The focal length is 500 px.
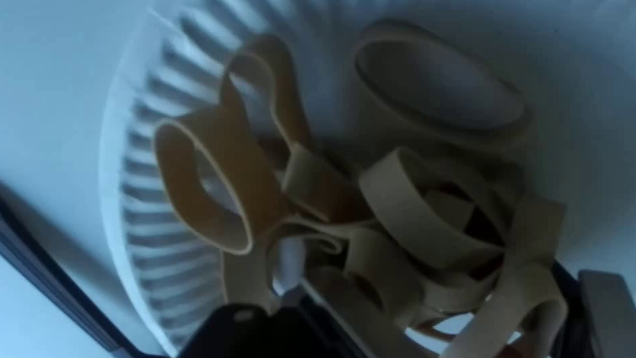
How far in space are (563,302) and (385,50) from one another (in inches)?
3.00

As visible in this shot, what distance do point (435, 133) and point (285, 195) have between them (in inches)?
1.71

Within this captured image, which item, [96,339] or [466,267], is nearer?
[466,267]

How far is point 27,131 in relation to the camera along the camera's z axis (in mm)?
157

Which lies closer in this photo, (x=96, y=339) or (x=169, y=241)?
(x=169, y=241)

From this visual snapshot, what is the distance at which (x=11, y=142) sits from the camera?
0.523ft

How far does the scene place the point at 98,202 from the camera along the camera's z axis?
168mm

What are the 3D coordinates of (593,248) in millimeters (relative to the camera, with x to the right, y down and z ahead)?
(91, 23, 158)

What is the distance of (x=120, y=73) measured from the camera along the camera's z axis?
5.40 inches

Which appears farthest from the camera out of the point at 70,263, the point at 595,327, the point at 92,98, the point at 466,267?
the point at 70,263

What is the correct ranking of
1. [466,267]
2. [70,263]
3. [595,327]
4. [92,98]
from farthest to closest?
1. [70,263]
2. [92,98]
3. [466,267]
4. [595,327]

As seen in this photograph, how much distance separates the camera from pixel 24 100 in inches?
5.97

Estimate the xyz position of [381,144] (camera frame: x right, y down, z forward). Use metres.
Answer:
(0.018, -0.010, 0.140)

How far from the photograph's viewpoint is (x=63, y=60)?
14.4cm

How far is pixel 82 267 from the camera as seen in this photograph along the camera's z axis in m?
0.184

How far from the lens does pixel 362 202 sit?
0.433 ft

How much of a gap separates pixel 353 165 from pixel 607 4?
0.073 m

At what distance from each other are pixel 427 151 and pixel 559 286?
0.168 feet

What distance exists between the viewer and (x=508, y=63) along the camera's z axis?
0.418 feet

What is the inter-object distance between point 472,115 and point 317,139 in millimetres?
43

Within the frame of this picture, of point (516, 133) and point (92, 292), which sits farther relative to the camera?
point (92, 292)

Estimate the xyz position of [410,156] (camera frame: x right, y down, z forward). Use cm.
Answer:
(2.4, -0.6, 12.5)

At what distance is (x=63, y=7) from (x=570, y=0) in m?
0.128
